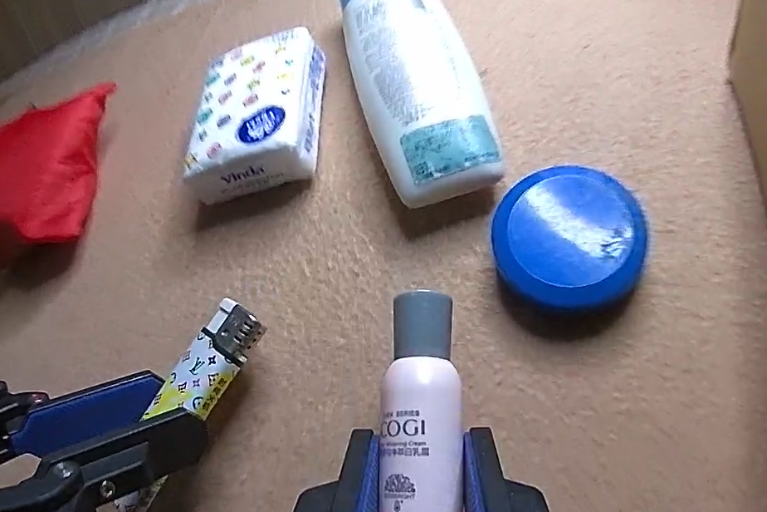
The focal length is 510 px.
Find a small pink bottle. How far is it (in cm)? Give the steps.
Position in the image: (423, 386)
Opposite edges: (378, 440), (461, 440)
Apparent size = 461 - 378 = 83 px
True size ≈ 1.9 cm
Distance = focal length × true size / apparent size = 510 × 1.9 / 83 = 11.7 cm
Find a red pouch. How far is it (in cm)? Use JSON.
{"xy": [31, 187], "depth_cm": 21.2}
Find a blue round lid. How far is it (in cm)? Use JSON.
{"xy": [566, 233], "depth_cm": 14.7}
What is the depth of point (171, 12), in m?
0.311
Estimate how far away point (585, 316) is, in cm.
15.1
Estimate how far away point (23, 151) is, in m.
0.220
